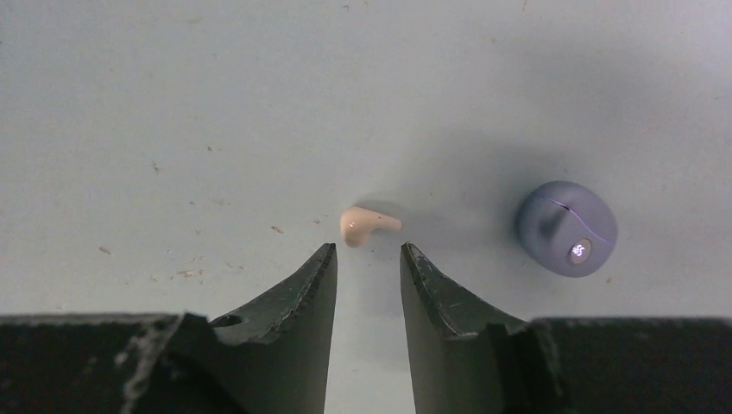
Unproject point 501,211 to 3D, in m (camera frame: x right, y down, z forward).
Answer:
(0.072, 0.002, 0.202)

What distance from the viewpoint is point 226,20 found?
0.425 ft

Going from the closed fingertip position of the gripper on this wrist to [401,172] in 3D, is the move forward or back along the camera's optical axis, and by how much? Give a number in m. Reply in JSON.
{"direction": "forward", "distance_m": 0.023}

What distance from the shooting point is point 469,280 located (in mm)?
206

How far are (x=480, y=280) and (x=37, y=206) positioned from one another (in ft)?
0.651

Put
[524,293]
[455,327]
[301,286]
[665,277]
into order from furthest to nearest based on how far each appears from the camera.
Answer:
[665,277] → [524,293] → [301,286] → [455,327]

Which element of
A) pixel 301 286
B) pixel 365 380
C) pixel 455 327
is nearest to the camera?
pixel 455 327

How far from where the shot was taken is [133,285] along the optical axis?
0.140 m

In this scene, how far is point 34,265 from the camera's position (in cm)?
12.7

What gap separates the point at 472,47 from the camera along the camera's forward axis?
6.70 inches

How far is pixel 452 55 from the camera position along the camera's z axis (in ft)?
0.549

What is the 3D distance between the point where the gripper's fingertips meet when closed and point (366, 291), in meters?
0.040

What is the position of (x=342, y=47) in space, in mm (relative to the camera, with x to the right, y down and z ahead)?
(-11, -64, 148)

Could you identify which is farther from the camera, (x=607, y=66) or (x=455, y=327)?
(x=607, y=66)

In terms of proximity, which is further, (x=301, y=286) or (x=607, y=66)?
(x=607, y=66)

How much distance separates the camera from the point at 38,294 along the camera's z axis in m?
0.129

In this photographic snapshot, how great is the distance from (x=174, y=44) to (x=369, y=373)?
0.173 meters

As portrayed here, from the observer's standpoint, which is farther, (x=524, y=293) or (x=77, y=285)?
(x=524, y=293)

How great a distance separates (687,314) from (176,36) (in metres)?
0.420

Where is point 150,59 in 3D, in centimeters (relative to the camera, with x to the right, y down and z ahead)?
(-7.4, -5.0, 12.4)

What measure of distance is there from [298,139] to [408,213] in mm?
64

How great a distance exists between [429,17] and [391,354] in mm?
166

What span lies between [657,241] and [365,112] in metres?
0.249

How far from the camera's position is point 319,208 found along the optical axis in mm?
161

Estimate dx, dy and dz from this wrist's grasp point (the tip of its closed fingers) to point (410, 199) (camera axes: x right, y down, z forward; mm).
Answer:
(20, -21, 29)

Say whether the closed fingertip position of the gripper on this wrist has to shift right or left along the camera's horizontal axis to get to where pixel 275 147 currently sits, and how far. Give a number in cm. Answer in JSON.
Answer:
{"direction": "left", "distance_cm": 3.7}

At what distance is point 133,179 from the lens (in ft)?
0.431
